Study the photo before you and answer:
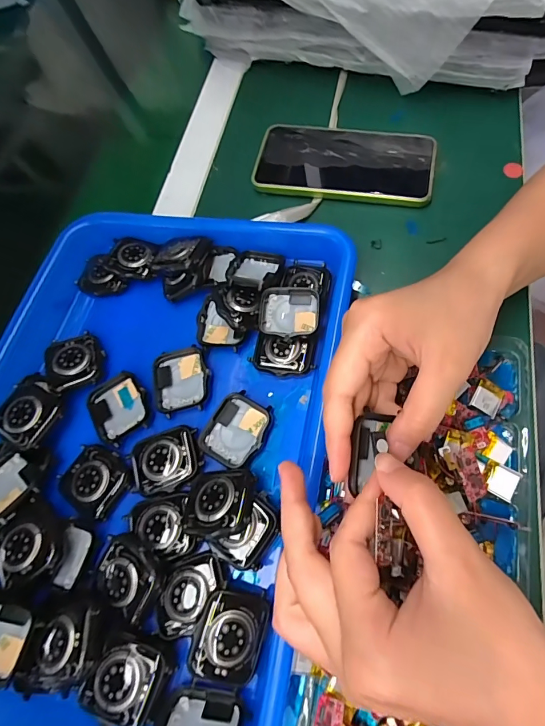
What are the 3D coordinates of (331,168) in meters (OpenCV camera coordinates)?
(0.080, -0.254, 0.492)

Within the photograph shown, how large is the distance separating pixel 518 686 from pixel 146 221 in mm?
357

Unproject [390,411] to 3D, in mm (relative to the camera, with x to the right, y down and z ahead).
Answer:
(69, 26, 226)

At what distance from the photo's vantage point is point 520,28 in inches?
10.64

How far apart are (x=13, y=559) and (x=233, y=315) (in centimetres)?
18.6

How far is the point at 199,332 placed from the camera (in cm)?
30.7

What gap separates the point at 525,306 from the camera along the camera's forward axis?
26.0 cm

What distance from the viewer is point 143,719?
0.236 m

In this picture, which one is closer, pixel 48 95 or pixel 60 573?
pixel 60 573

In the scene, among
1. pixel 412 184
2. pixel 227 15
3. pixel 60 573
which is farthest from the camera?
pixel 412 184

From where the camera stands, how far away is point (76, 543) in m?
0.285

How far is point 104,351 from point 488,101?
0.397 meters

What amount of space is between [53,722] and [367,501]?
20.3 centimetres

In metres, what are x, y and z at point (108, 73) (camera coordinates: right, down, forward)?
(-0.308, -0.573, 0.804)

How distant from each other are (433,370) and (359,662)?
4.66 inches

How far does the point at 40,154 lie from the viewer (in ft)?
5.223

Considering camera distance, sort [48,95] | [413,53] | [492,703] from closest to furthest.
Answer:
[492,703] → [413,53] → [48,95]

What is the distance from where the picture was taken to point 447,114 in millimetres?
335

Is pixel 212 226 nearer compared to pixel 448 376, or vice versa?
pixel 448 376

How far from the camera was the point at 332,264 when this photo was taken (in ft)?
0.967

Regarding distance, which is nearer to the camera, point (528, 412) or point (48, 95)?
point (528, 412)

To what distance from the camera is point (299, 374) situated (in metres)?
0.281

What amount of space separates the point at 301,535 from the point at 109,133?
52.73 inches
